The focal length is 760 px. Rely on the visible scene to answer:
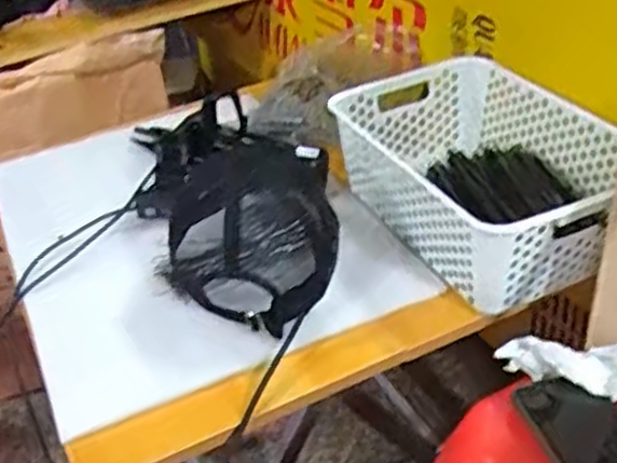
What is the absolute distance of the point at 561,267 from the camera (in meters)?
0.694

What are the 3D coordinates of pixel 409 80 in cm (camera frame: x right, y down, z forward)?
(11.6, -17.4, 88.8)

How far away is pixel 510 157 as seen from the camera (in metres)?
0.845

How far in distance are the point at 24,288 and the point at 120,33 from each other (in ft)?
2.047

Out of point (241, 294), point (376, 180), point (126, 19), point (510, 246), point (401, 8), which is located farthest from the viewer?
point (126, 19)

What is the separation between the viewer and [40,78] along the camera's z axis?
110.8 centimetres

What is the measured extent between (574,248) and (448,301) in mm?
121

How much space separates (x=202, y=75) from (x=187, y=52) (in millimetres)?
121

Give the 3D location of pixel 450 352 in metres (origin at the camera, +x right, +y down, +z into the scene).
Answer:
(0.232, 0.198, 1.254)

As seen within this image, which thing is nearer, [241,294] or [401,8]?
[241,294]

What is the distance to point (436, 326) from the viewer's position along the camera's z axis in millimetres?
705

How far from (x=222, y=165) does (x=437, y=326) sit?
0.301 m

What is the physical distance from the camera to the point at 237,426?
0.628 meters

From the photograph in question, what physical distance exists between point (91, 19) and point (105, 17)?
2.6 cm

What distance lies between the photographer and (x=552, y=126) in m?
0.819

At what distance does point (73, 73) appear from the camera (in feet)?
3.736

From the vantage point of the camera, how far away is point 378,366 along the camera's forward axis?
2.231ft

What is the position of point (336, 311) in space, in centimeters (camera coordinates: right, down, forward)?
(2.6, 7.6, 72.6)

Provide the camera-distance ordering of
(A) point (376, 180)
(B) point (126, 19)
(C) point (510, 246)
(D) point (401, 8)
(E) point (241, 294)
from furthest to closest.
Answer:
(B) point (126, 19) → (D) point (401, 8) → (A) point (376, 180) → (E) point (241, 294) → (C) point (510, 246)

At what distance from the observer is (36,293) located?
0.796 m

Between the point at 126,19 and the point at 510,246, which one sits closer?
the point at 510,246

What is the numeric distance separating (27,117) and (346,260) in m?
0.592
